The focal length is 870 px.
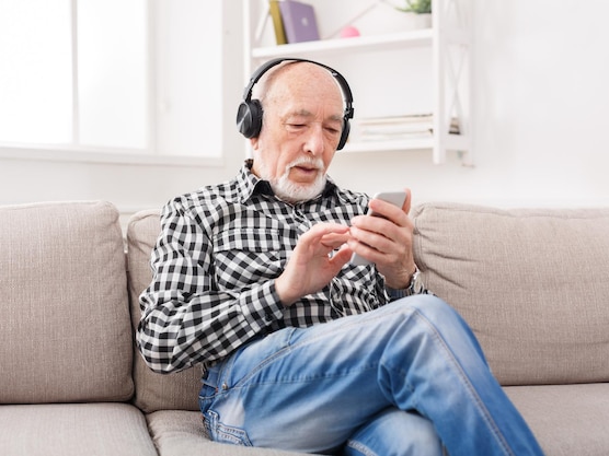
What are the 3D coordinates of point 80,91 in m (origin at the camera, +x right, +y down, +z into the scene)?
(-0.84, -0.51, 3.25)

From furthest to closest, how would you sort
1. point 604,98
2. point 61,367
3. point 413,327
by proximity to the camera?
point 604,98 → point 61,367 → point 413,327

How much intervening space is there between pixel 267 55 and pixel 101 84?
642 millimetres

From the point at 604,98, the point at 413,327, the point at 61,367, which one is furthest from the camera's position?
the point at 604,98

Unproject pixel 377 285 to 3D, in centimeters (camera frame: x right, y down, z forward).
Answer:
(16, 13, 193)

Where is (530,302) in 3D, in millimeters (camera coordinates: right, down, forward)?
(522, 172, 2021)

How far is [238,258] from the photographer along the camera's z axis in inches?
70.0

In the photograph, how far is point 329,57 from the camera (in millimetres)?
3494

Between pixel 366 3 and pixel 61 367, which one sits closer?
pixel 61 367

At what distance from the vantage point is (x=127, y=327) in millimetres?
1859

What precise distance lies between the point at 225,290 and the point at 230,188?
0.27 meters

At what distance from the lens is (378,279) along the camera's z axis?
1935 millimetres

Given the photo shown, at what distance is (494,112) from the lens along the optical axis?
3.26m

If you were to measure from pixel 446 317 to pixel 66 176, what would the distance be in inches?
75.6

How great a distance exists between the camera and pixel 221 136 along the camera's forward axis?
342 centimetres

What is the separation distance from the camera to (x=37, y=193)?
9.42 feet

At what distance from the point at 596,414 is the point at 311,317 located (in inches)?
23.4

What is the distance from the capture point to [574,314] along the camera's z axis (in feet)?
6.66

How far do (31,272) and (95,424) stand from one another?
0.37 metres

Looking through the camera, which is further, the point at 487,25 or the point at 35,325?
the point at 487,25

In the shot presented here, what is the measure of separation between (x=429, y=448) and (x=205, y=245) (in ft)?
2.20

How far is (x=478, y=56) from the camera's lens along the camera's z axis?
329 centimetres

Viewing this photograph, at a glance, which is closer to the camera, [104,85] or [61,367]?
[61,367]
